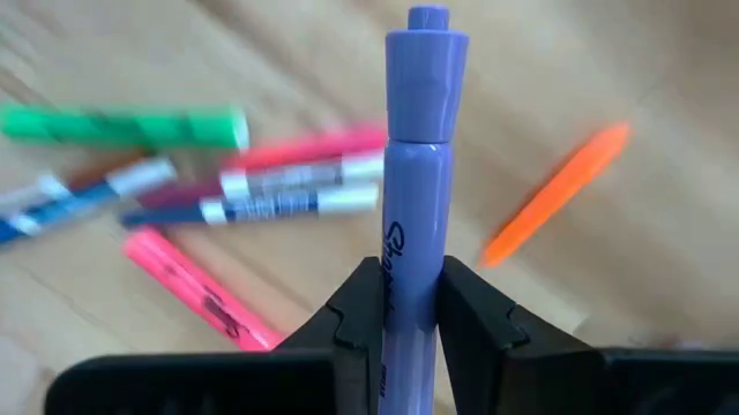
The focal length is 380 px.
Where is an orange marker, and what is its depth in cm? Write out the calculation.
Position in the image: (602, 149)
Endpoints: (484, 265), (626, 123)
Size in pixels = sqrt((626 - 484)^2 + (265 - 123)^2) = 201 px
True size ≈ 10.2 cm
Depth = focal length * true size / size in pixels = 380 * 10.2 / 201 = 19.3 cm
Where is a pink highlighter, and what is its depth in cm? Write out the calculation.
Position in the image: (150, 249)
Endpoints: (189, 307), (212, 279)
Size in pixels = sqrt((212 - 189)^2 + (307 - 279)^2) = 36 px
True size ≈ 1.8 cm
Depth = focal length * true size / size in pixels = 380 * 1.8 / 36 = 19.0 cm
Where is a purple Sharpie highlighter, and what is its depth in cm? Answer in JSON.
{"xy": [424, 47], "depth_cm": 8.0}
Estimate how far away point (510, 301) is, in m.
0.08
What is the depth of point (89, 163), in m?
0.20
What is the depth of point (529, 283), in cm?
20.1
